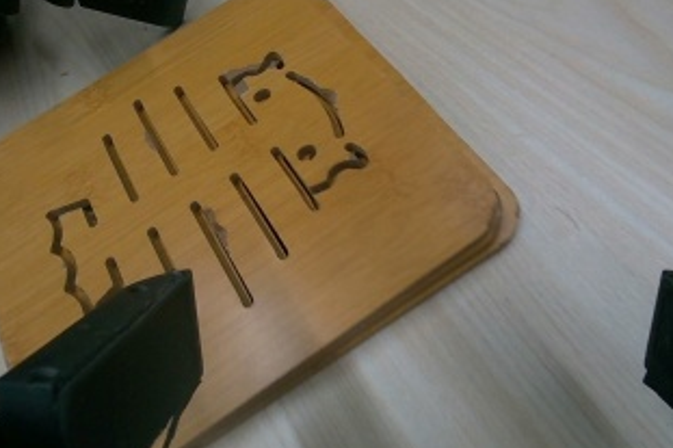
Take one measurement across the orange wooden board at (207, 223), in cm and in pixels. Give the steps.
Real span ≈ 14.0 cm
Opposite edges: (5, 352), (415, 92)
Span in the image = √((415 - 5)² + (352 - 92)²) = 485 px
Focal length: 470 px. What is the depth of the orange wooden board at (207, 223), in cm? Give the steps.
Depth = focal length · real span / span in the image = 470 · 14.0 / 485 = 13.6 cm
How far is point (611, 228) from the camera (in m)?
0.131
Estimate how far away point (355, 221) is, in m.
0.128
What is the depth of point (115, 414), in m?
0.061
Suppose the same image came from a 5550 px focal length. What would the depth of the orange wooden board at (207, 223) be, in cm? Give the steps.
Depth = focal length · real span / span in the image = 5550 · 14.0 / 485 = 160.2 cm
